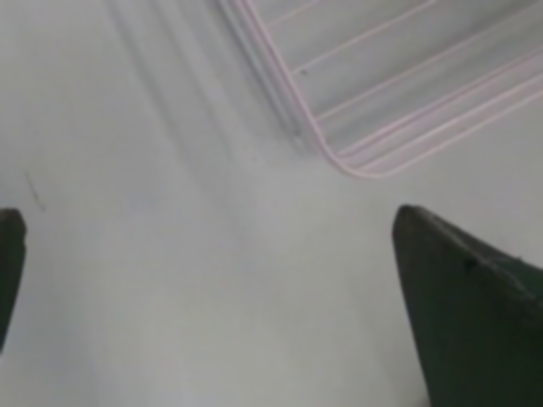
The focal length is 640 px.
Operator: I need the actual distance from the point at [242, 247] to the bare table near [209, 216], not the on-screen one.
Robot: ~1.0 inches
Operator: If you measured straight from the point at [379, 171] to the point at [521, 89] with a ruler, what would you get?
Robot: ~4.0 inches
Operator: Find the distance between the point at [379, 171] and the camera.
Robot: ~15.0 inches
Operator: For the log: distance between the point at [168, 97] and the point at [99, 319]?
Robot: ~5.2 inches
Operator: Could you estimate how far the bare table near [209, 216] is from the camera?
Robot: ~14.5 inches
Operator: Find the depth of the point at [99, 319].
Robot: ~14.1 inches
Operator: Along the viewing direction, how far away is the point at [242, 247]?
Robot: ~14.6 inches
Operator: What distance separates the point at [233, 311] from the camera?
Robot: ~14.5 inches
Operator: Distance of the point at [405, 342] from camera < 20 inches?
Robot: Yep
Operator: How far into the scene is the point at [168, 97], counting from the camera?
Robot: ~14.4 inches
